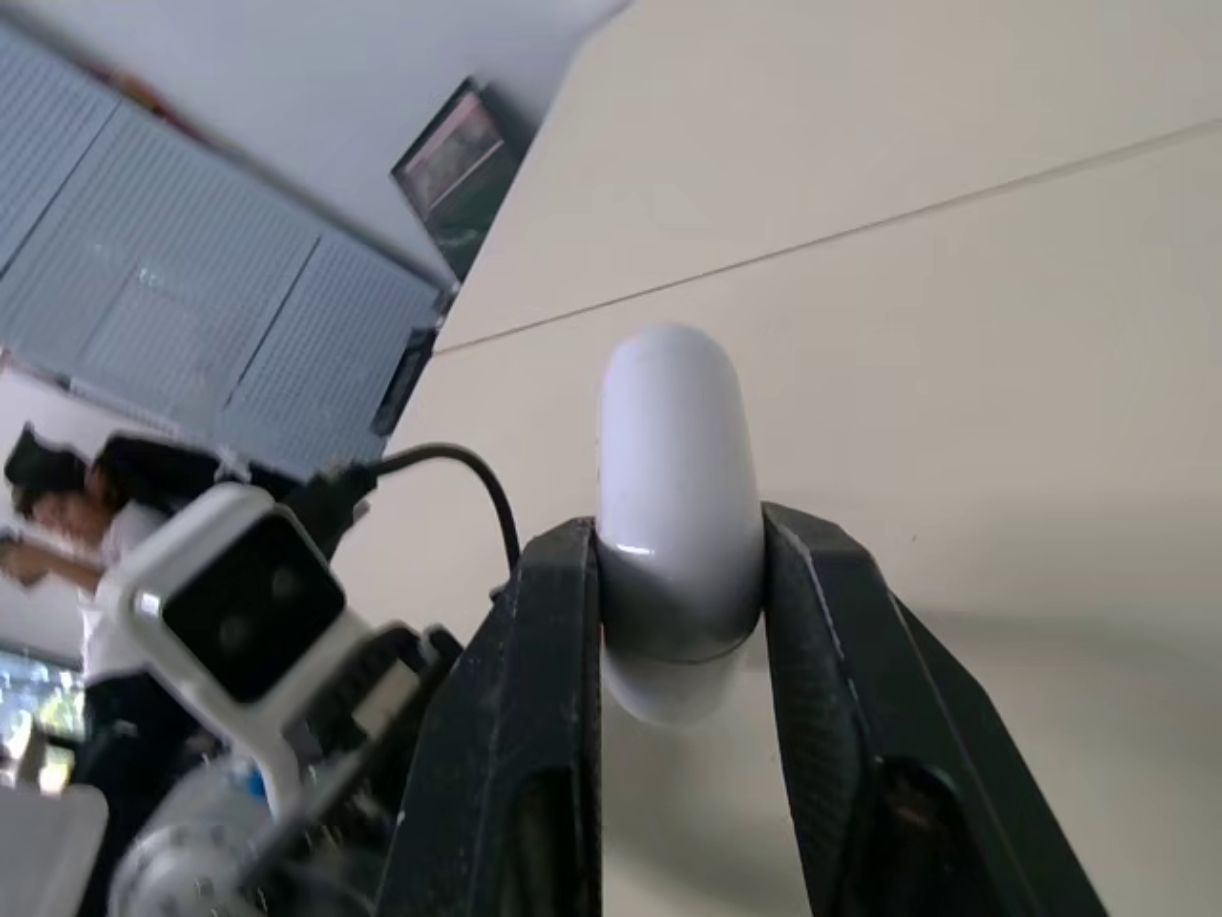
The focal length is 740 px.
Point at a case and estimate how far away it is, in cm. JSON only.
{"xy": [671, 514], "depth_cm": 8.6}
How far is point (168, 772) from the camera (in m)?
0.198
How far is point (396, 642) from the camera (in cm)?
21.4
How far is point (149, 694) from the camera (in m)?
0.194
